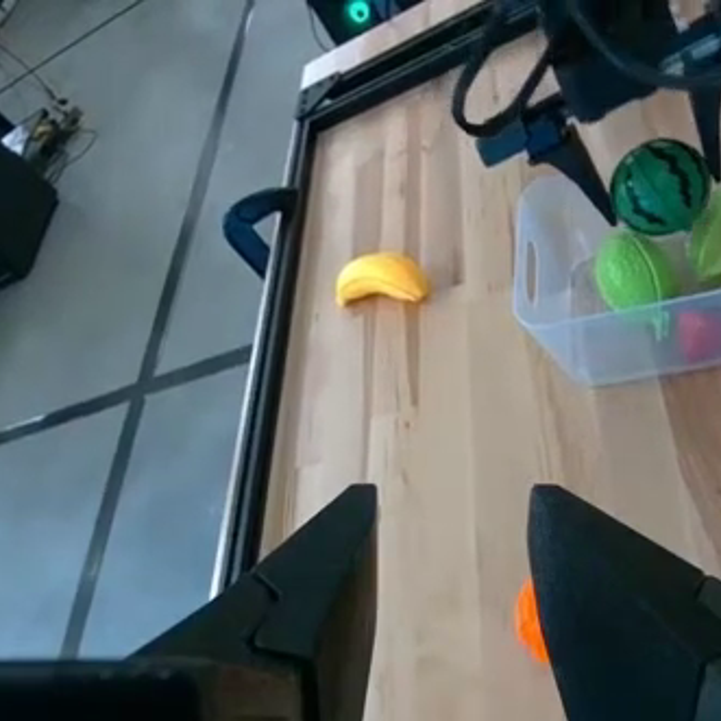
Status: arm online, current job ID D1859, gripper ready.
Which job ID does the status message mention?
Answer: D1859
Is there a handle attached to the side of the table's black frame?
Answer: Yes, a dark blue one.
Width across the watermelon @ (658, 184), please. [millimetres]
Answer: 59 millimeters
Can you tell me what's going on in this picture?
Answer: A gripper's dark fingers reach over a wooden tabletop with a yellow banana-shaped object, an orange item and a clear bin of toy-like produce, while another robotic arm hovers above the bin.
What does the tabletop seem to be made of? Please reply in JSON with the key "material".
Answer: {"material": "wood"}
